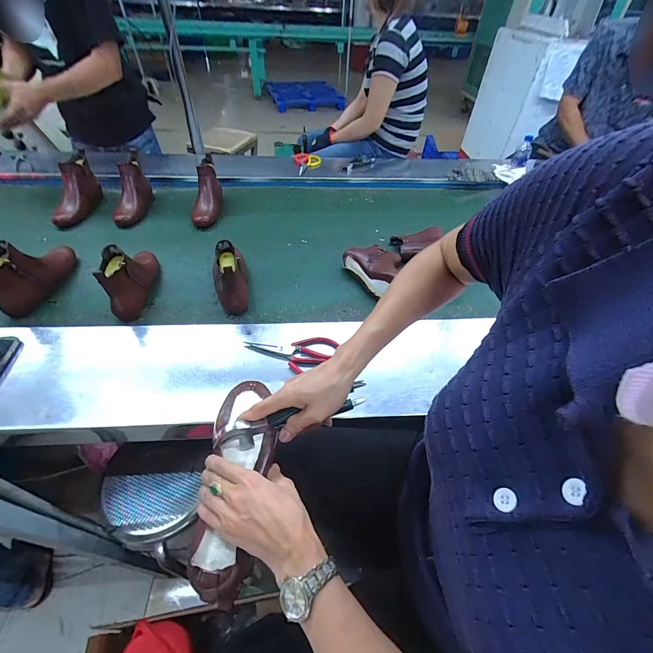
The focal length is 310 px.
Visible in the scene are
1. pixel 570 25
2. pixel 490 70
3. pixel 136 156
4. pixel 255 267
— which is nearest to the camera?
pixel 255 267

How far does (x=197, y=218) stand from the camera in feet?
3.216

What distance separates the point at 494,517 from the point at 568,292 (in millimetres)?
136

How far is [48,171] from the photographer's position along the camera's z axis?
1.115 m

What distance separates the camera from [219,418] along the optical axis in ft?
1.407

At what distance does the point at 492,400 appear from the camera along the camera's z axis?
7.72 inches

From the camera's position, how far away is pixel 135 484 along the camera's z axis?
72.2 cm

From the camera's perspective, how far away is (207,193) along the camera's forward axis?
99.4 centimetres

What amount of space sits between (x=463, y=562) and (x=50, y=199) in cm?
139.1

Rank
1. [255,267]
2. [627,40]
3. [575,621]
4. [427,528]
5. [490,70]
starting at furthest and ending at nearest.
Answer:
[490,70] > [627,40] > [255,267] > [427,528] > [575,621]

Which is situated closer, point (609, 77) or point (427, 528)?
point (427, 528)

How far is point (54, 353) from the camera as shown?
0.629 metres

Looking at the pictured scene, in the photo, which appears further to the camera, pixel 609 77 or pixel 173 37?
pixel 609 77

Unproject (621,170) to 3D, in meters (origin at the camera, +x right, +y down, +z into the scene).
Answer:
(0.157, -0.083, 0.167)

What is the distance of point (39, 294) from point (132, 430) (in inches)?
18.05

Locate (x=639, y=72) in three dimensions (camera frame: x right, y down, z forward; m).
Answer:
(1.051, -0.854, 1.054)

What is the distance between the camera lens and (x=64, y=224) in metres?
0.944

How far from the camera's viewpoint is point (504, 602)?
0.533 feet

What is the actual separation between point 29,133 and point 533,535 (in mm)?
2006

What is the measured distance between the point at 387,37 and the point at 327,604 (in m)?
1.410

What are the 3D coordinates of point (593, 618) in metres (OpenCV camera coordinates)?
(0.119, 0.130, 0.140)

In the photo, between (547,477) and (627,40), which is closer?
(547,477)

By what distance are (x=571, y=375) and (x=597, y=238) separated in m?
0.081
